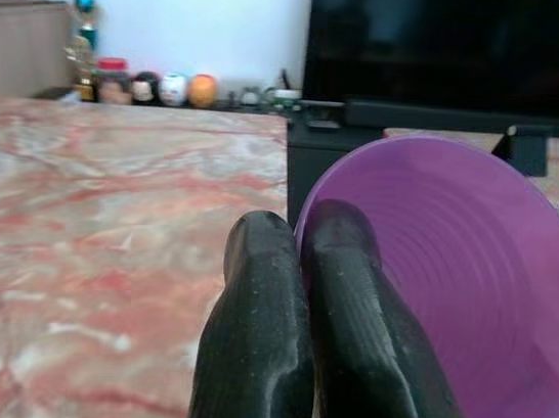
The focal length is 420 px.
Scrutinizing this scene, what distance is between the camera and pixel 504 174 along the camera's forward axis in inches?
4.25

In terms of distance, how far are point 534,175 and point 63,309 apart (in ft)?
2.36

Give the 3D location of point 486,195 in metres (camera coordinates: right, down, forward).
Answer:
(0.057, -0.004, 0.116)

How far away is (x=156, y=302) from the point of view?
0.36m

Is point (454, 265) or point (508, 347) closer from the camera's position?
point (508, 347)

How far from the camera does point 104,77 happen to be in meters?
1.38

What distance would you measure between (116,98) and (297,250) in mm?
1472

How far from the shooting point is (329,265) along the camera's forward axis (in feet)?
0.24

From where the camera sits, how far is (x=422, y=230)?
136 millimetres

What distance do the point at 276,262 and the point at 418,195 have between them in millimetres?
72

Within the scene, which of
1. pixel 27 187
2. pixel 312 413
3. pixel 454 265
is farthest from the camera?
pixel 27 187

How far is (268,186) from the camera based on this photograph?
0.59 m

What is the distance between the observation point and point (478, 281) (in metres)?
0.13

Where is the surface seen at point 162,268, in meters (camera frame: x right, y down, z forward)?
(-0.115, 0.059, 0.406)

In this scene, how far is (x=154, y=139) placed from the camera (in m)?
0.73

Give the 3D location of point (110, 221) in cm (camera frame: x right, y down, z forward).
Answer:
(-19.7, 1.5, 47.6)

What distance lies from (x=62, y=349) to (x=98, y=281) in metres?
0.08

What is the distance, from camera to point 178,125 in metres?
0.82

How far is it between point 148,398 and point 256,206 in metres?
0.29

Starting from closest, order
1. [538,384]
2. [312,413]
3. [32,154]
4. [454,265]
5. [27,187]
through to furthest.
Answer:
1. [312,413]
2. [538,384]
3. [454,265]
4. [27,187]
5. [32,154]

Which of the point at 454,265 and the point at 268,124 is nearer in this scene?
the point at 454,265

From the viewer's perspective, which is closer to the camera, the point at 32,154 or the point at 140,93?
the point at 32,154

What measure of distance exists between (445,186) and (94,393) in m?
0.27
